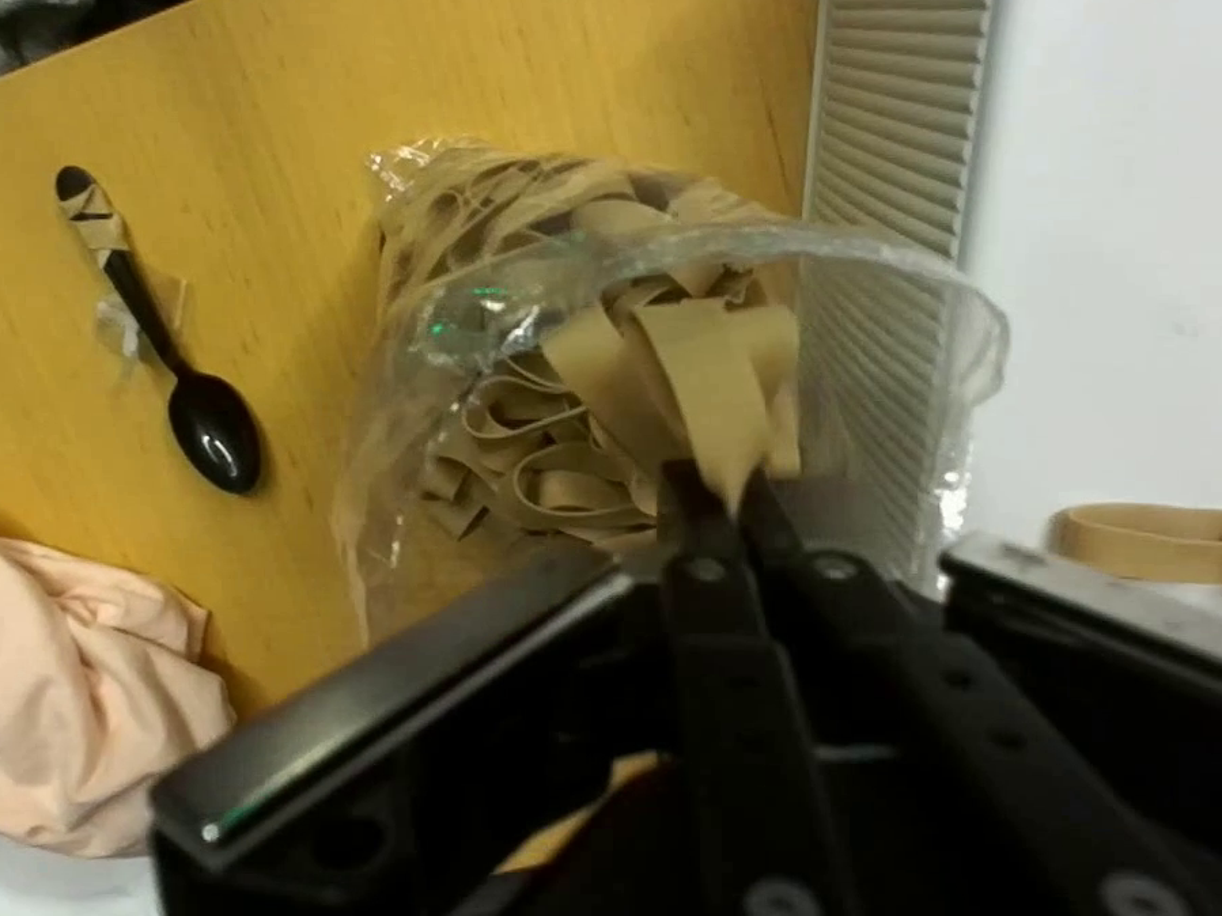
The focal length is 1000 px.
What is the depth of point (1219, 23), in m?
0.242
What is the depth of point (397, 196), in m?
0.398
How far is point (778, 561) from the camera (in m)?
0.134
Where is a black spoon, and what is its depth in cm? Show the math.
Pixel: (212, 421)
Edges: (86, 172), (246, 491)
Span in pixels = √((246 − 86)² + (491 − 172)²) = 357 px
True span ≈ 15.2 cm
Distance = focal length × true span / span in pixels = 1000 × 15.2 / 357 = 42.6 cm
